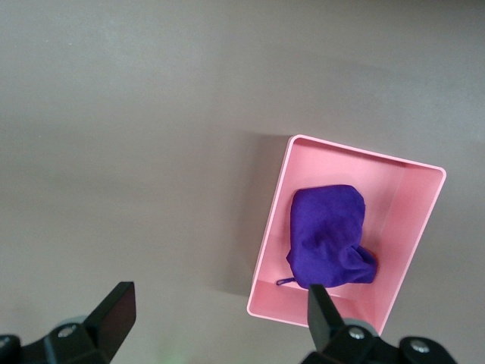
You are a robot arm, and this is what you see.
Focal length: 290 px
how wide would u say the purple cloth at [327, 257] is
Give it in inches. 5.4 inches
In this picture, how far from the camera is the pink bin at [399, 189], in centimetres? 54.5 centimetres
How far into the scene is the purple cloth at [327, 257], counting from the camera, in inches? 21.9 inches
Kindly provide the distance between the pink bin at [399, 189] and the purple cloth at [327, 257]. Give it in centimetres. 18.5 centimetres
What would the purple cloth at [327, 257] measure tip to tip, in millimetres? 199 millimetres
